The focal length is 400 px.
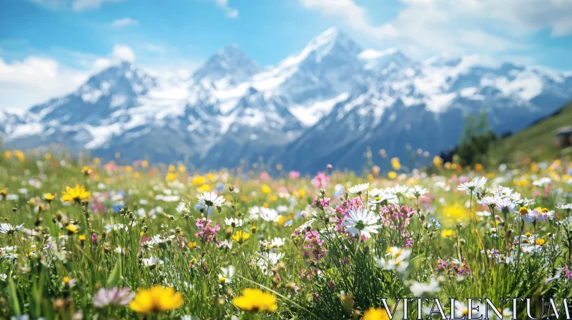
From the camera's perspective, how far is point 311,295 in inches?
97.5

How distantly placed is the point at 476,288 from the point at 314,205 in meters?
0.92

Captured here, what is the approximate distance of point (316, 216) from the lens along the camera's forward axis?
2.29 meters

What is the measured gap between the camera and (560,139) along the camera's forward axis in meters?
37.0

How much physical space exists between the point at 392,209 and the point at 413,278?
457 mm

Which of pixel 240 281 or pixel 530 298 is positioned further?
pixel 240 281

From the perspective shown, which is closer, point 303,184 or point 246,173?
point 303,184

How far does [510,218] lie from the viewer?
3.75 m

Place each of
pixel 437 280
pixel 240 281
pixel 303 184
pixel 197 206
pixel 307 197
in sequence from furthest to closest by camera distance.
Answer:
pixel 303 184, pixel 307 197, pixel 197 206, pixel 240 281, pixel 437 280

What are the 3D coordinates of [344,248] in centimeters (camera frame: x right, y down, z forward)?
(34, 51, 231)

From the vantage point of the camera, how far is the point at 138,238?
8.16 feet

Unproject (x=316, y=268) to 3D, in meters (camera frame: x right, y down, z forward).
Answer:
(0.20, 0.72, 2.62)

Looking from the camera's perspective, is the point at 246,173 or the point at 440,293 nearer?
the point at 440,293

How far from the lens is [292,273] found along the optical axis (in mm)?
2662

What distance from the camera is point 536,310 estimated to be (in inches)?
77.7

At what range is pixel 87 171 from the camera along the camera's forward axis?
2.83 metres

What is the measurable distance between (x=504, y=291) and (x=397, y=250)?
0.65 m

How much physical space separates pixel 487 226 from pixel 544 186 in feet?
9.50

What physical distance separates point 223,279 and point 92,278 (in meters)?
0.65

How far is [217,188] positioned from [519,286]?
5279 mm

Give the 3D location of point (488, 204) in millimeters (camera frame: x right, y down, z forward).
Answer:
(1138, 251, 2240)

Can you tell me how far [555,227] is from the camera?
2529 mm

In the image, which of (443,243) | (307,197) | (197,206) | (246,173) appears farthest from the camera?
(246,173)
